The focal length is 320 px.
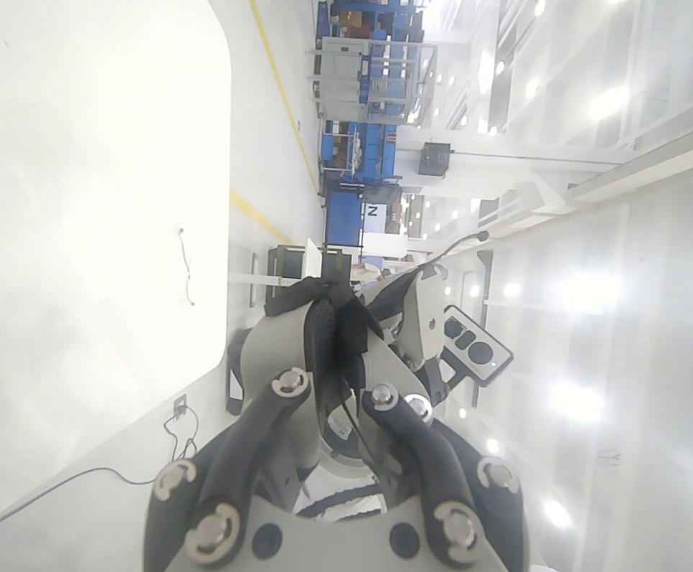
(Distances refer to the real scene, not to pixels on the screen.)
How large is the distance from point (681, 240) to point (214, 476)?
5.340m

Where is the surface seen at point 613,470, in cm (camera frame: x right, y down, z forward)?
(329.0, 229.0, 376.7)

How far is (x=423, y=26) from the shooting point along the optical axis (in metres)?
5.879

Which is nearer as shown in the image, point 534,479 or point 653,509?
point 653,509

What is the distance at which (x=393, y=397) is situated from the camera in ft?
0.297

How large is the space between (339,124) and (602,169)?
13.117 ft

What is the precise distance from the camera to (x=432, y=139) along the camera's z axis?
5.712 meters

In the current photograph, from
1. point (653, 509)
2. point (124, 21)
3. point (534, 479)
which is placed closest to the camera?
point (124, 21)

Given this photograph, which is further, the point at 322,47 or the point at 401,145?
the point at 401,145

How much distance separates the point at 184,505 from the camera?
0.068 metres

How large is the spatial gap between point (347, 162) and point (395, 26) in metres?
1.985

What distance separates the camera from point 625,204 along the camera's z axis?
4408 millimetres

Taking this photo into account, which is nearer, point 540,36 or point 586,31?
point 586,31

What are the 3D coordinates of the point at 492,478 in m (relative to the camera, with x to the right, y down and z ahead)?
(0.034, 0.045, 0.070)

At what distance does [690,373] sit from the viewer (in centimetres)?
338.6

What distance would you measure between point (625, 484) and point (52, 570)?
5.262 metres

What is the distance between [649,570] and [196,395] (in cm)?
511.8

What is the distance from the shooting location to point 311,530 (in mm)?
60

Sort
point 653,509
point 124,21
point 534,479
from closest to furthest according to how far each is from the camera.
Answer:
point 124,21
point 653,509
point 534,479

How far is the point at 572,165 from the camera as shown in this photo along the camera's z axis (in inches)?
194.39

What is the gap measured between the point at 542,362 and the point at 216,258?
18.293 feet

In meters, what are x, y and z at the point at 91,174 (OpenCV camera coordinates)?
(-0.241, -0.103, 0.311)

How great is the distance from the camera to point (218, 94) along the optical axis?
579 mm
